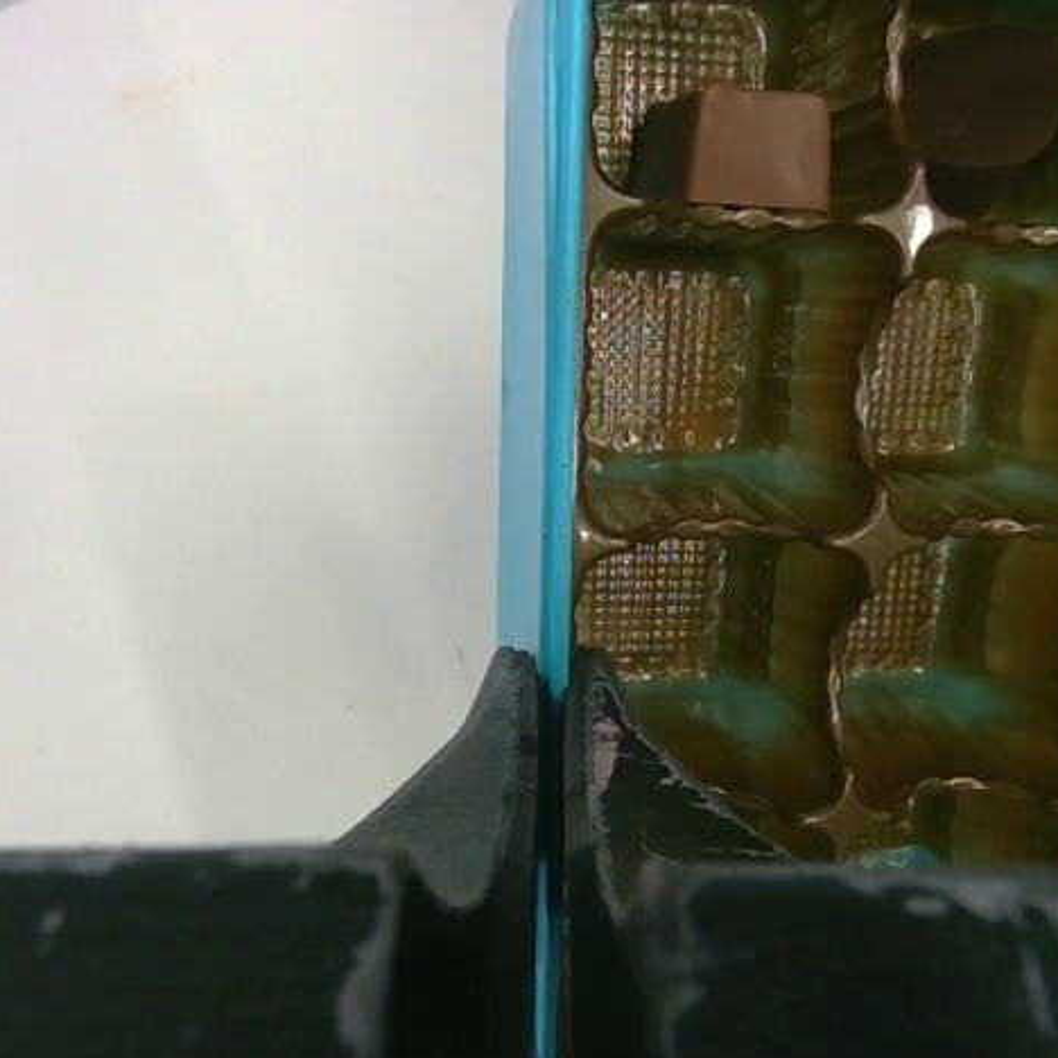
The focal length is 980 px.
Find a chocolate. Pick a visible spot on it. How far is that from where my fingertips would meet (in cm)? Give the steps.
Where the fingertips would meet: pixel (558, 668), depth ≈ 14.9 cm
Chocolate: pixel (733, 145), depth ≈ 15.8 cm
Forward = object depth - fingertip depth = 15.8 - 14.9 = 0.9 cm
Right of the fingertips ≈ 2.8 cm
Down from the fingertips ≈ -8.3 cm
Distance = √(forward² + right² + down²) = √(0.9² + 2.8² + (-8.3)²) = 8.8 cm
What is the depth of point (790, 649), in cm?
18.4
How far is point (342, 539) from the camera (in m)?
0.328
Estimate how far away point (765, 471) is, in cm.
18.1
